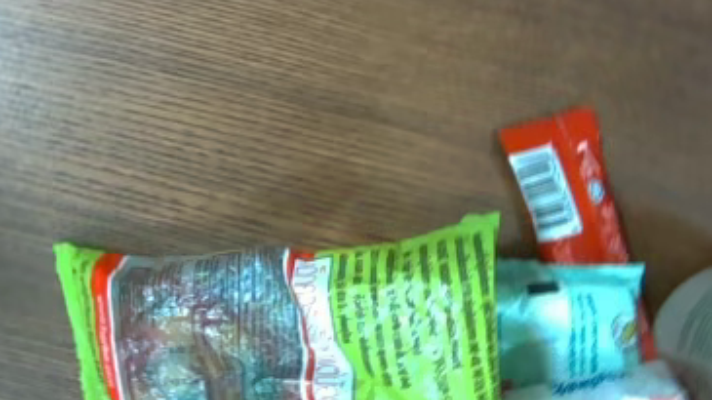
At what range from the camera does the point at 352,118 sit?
0.23m

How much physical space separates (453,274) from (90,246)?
13.2cm

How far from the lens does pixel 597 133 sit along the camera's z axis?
0.24 meters

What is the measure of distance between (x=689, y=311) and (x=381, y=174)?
0.376 ft

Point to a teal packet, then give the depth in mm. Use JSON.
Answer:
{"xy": [566, 319], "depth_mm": 205}

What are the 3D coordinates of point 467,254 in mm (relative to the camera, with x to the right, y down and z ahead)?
(31, 16, 183)

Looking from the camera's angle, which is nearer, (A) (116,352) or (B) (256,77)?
(A) (116,352)

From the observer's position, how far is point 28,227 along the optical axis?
0.22m

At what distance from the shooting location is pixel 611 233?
0.750 feet

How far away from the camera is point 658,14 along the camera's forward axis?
0.794 feet

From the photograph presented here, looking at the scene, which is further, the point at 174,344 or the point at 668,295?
the point at 668,295

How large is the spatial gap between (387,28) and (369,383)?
0.13m

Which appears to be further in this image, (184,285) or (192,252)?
(192,252)

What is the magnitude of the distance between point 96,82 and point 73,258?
6.4 cm

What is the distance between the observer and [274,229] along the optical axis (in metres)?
0.23

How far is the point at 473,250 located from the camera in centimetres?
18.3

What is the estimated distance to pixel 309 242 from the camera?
0.762 ft

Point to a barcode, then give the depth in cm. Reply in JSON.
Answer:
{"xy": [560, 194], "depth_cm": 23.0}

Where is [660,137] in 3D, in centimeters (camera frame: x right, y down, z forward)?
(11.1, -2.3, 24.4)
